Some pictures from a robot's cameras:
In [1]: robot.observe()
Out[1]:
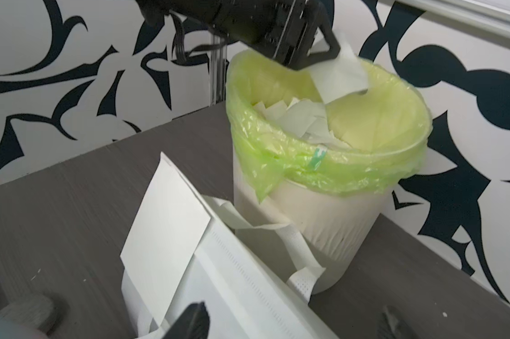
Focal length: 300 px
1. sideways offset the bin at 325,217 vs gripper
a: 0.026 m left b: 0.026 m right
b
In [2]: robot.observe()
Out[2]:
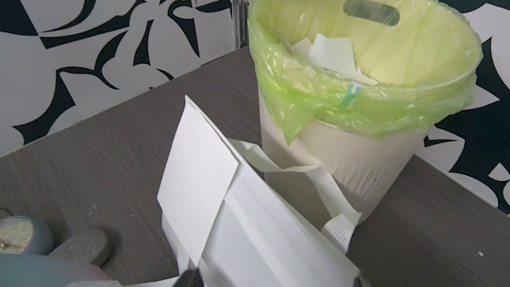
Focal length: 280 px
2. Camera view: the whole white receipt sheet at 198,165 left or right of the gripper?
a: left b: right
a
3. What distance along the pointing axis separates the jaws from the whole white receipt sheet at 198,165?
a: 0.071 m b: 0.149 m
b
